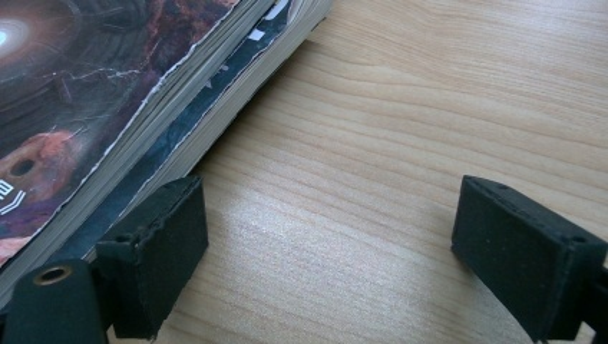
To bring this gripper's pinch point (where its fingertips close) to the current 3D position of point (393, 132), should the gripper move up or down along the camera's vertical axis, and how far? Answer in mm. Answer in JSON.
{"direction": "up", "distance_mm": 22}

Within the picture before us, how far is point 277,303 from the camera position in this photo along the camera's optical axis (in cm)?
9.3

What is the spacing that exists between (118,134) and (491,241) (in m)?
0.10

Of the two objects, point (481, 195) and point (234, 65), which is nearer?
point (481, 195)

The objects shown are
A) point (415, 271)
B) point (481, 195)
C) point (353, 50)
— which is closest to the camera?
point (481, 195)

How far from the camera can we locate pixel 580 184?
0.11 m

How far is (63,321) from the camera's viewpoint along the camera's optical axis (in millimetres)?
46

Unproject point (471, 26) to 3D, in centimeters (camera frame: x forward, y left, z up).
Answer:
(15.2, -8.2, 7.1)

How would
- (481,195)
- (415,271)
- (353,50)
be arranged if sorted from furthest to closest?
(353,50) → (415,271) → (481,195)

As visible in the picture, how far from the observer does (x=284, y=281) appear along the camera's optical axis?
9.6 cm

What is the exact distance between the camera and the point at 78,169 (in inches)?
2.93

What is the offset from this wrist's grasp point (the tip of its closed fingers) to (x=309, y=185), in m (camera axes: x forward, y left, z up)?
(-0.001, 0.007, 0.002)

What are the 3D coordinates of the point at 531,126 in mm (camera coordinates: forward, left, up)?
(123, -91, 18)

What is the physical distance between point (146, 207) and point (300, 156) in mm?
61

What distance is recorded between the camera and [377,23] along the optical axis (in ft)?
0.50

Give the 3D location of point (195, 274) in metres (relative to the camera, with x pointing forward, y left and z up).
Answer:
(0.097, 0.034, -0.032)

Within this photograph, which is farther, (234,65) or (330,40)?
(330,40)

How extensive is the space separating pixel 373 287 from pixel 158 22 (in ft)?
0.36

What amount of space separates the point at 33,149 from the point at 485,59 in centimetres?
17.0

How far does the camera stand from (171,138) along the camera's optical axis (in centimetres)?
8.7

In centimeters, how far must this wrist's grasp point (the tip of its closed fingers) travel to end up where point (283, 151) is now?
2.3

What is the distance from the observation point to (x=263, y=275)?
3.82 inches

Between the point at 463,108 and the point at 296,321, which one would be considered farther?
the point at 463,108

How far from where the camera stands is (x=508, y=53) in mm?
143

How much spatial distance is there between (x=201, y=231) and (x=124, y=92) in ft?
0.15

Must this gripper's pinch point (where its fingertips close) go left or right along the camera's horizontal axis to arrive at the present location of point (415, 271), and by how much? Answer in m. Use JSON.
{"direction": "right", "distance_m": 0.026}

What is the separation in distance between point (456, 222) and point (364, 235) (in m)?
0.03
